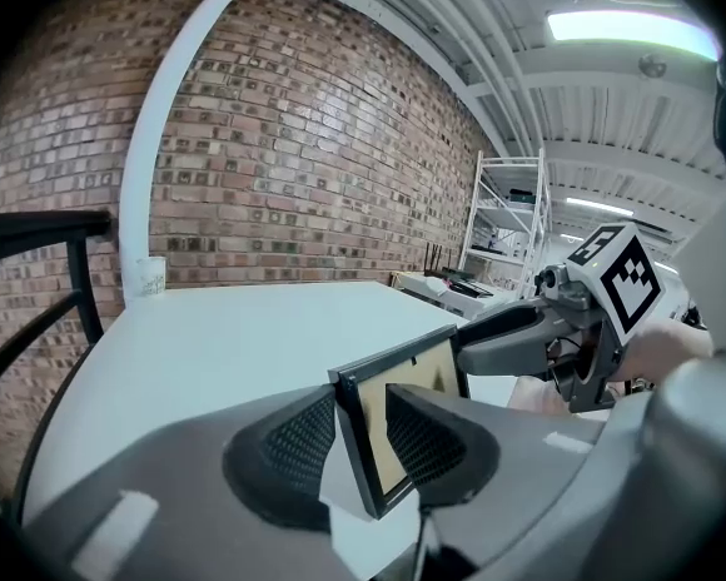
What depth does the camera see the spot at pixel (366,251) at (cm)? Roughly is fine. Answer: 105 centimeters
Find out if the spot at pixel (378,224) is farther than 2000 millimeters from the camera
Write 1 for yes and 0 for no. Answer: 0
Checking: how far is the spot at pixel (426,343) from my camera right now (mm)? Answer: 152 millimeters
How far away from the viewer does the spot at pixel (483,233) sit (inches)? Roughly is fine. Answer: 83 inches
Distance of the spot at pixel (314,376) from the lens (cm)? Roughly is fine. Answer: 22 centimeters
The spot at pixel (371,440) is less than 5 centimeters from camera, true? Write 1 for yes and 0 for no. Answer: 0
